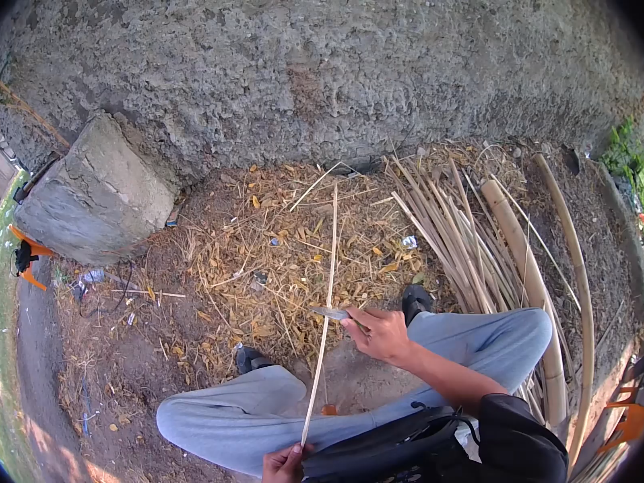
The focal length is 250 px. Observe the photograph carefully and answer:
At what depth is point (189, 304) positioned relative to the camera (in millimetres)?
819

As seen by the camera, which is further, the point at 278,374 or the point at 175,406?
the point at 278,374

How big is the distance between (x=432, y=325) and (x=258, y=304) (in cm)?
57.2

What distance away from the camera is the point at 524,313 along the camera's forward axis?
0.381 metres

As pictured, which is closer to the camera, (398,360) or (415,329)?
(398,360)

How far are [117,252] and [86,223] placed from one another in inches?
10.44

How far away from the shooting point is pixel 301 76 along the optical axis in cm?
64.3

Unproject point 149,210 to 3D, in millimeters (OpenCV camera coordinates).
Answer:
(-655, -119, 775)

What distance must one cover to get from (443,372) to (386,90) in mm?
843

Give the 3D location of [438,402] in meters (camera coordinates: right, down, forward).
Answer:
(0.229, 0.309, 0.366)

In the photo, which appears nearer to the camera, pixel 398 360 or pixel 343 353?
pixel 398 360

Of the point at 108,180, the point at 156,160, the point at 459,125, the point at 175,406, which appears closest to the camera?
the point at 175,406

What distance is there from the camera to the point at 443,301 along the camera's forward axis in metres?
0.783

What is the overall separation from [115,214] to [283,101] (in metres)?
0.702

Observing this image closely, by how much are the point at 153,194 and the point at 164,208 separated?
0.307 ft

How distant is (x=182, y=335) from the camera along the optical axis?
79.3 cm

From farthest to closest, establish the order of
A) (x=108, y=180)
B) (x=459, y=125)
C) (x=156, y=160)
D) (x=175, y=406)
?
(x=459, y=125) > (x=156, y=160) > (x=108, y=180) > (x=175, y=406)

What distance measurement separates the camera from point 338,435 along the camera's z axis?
35.4 centimetres

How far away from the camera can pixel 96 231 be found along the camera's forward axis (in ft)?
2.134

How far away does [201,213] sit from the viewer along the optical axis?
0.888m

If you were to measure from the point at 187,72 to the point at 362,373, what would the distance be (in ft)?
3.552

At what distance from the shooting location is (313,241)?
35.16 inches

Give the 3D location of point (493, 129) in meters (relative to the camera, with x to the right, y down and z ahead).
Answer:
(0.851, -0.545, 0.914)
